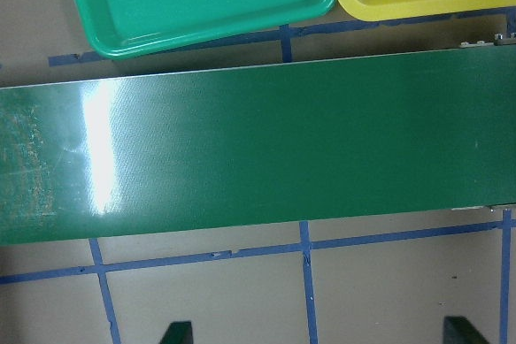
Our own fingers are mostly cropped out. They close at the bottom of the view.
What's the offset between my fingertips and the green tray located at (x=138, y=11), per axis of my own frame? Give it in centimeters.
left: 16.2 cm, up: 19.9 cm and forward: 28.1 cm

